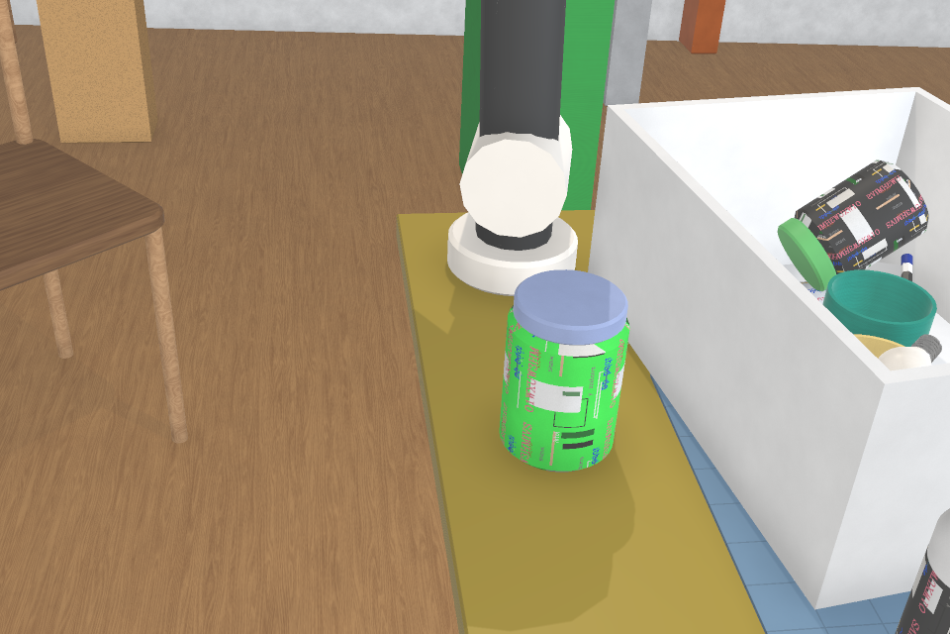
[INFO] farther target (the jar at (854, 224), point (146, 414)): point (146, 414)
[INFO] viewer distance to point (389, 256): 2.540 metres
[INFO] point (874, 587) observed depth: 0.655 metres
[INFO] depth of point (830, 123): 0.939 metres
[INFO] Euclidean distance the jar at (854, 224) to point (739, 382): 0.195 metres
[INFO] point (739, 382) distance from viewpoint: 0.712 metres
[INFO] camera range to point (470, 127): 2.744 metres
